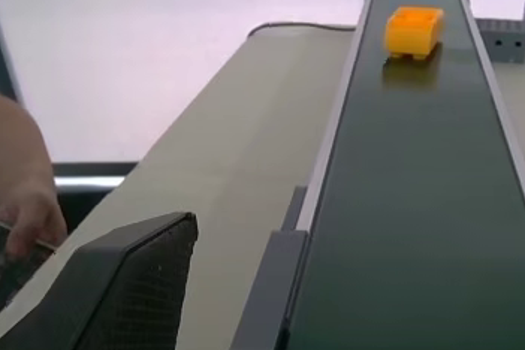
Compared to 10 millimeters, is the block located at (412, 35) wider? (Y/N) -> Y
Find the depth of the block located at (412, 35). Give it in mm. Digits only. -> 392
